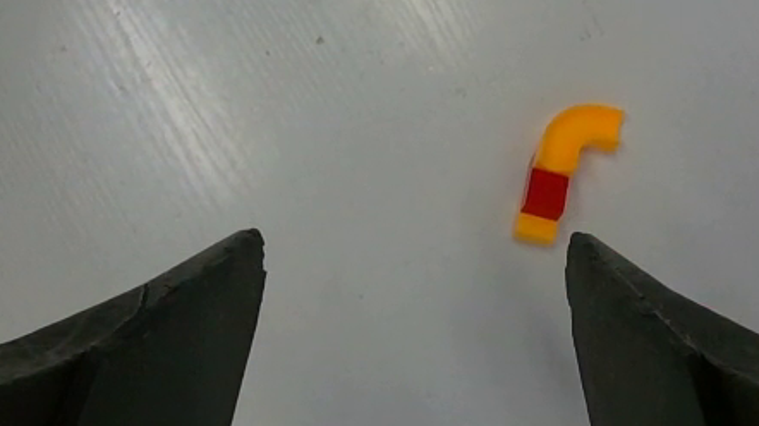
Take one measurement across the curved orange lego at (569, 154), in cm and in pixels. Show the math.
True span ≈ 6.4 cm
Edge pixels: (515, 235), (602, 107)
Apparent span = √((602 - 515)² + (235 - 107)²) = 155 px
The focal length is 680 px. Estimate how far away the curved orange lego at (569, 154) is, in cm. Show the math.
Depth = focal length · true span / apparent span = 680 · 6.4 / 155 = 28.1 cm
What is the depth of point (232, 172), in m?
0.29
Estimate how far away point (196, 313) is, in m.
0.11
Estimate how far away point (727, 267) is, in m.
0.29
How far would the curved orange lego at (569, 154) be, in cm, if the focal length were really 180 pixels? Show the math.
Depth = focal length · true span / apparent span = 180 · 6.4 / 155 = 7.4 cm
